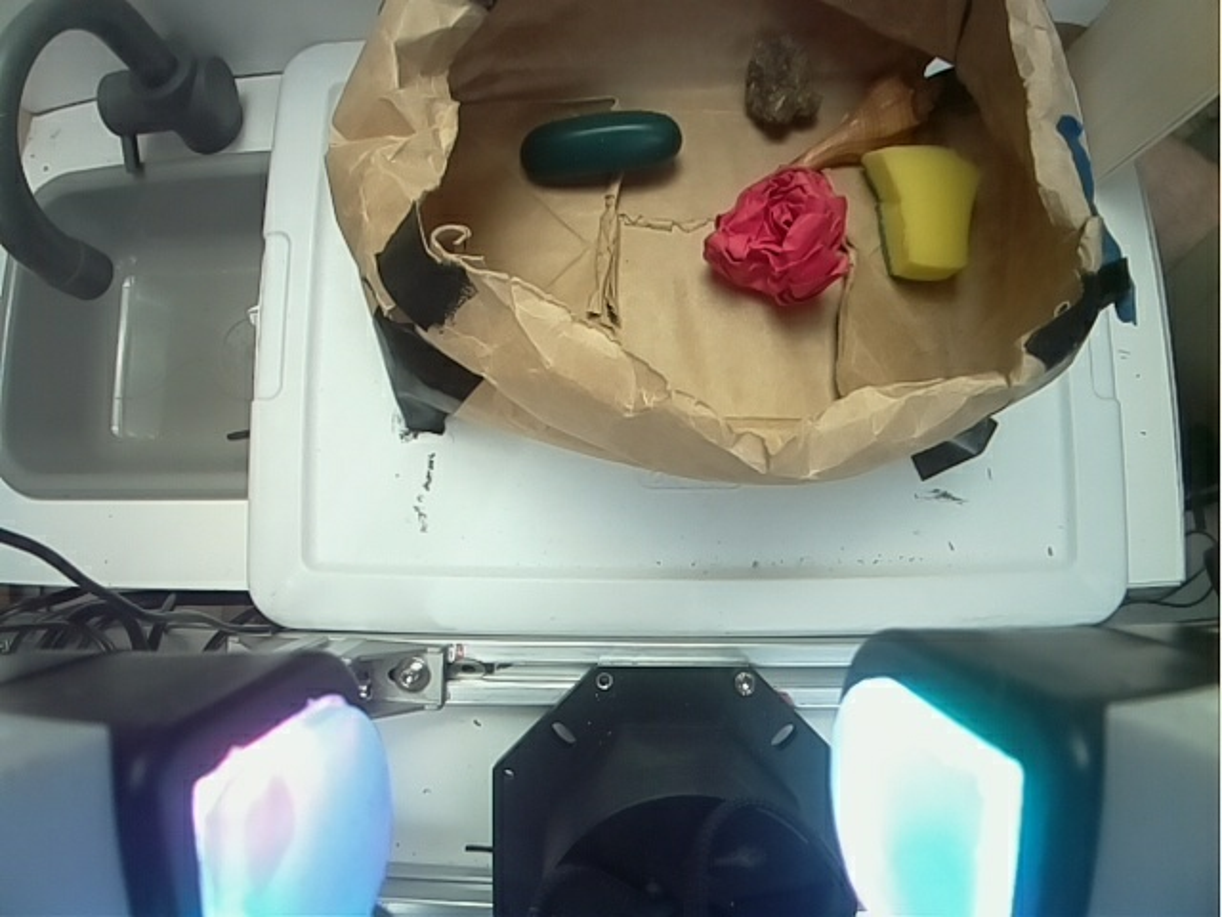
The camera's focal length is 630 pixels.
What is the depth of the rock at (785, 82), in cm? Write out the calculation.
Real span ≈ 2.9 cm
Opposite edges: (745, 82), (810, 82)
Span in pixels = 810 - 745 = 65 px
Distance from the camera = focal length * real span / span in pixels = 630 * 2.9 / 65 = 28.1 cm
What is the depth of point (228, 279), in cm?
38.0
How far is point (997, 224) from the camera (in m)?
0.25
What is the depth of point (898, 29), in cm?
23.6
